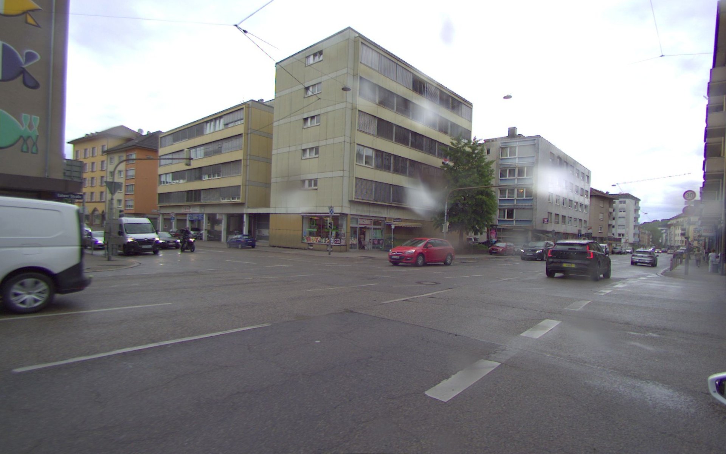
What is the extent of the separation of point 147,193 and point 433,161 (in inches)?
2200

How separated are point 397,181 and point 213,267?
27.5 meters

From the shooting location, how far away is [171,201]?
57201 millimetres

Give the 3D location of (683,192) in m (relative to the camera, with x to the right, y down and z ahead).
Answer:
(18.56, -2.10, 21.76)

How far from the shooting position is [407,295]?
8658 millimetres

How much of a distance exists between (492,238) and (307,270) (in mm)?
37362

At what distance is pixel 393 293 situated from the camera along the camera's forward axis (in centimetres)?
861

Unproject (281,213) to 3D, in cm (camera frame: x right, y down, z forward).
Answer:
(-881, -159, 3913)

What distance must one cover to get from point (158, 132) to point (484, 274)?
6347 centimetres

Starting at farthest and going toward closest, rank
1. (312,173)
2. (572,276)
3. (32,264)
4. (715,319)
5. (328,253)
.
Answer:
(312,173)
(328,253)
(572,276)
(715,319)
(32,264)

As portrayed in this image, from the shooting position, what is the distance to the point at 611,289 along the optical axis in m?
10.6

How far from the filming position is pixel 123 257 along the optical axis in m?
6.79

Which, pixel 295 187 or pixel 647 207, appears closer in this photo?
pixel 647 207

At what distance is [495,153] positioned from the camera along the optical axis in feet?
175

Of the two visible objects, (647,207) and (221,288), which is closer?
(221,288)

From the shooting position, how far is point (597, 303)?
8.14 meters

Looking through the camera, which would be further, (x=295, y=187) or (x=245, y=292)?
(x=295, y=187)

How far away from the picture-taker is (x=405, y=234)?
135 feet

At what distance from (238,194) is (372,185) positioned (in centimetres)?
1773

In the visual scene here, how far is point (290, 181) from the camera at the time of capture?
1506 inches

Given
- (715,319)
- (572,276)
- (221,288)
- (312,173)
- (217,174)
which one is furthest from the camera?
(217,174)

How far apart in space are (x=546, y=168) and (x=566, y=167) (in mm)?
11558

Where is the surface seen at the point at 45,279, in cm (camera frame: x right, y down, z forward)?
(-516, 77, 599)
